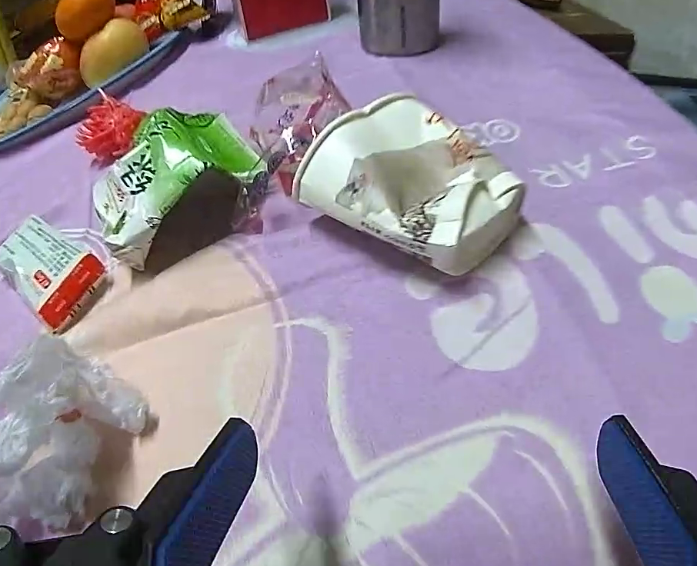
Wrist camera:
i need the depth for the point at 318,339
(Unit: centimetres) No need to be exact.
20 cm

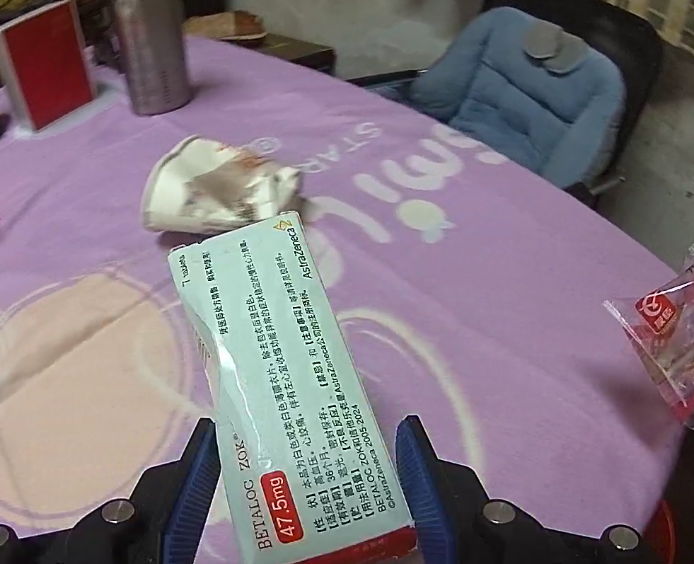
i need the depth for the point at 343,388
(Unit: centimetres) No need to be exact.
10 cm

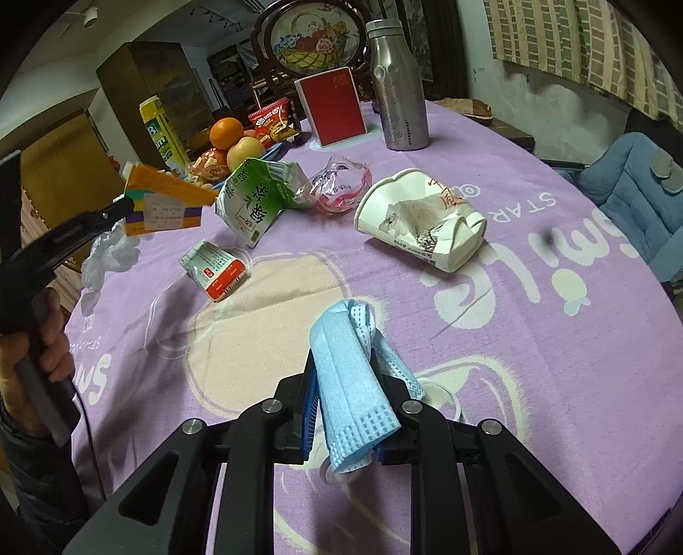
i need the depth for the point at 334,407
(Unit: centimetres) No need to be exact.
8 cm

